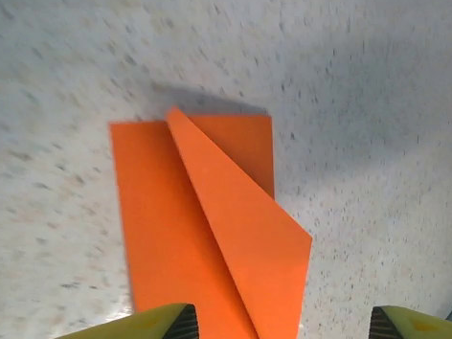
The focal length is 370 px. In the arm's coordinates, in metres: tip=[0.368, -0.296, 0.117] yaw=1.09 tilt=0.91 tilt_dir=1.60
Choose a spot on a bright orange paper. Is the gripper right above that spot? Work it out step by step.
Bright orange paper: pixel (212, 243)
Spot straight below the gripper: (109, 251)
Gap right in the image ~ 0.054 m
Gap up in the image ~ -0.006 m (measured in the arm's xy plane; from this camera angle, the point appears above the landing spot)
Image right, in the arm's axes = (cos(yaw), sin(yaw)) = (cos(1.09), sin(1.09)) = (0.462, 0.887)
Image up, in the arm's axes = (-sin(yaw), cos(yaw)) = (-0.887, 0.462)
Move = gap right * image right + gap up * image up = 0.054 * (0.462, 0.887) + (-0.006) * (-0.887, 0.462) = (0.030, 0.045) m
Target = tip + move = (0.368, -0.296) + (0.030, 0.045) = (0.398, -0.251) m
Length of the move = sqrt(0.030**2 + 0.045**2) = 0.054 m
Lined up (within 0.02 m)? 0.054 >= 0.02, so no
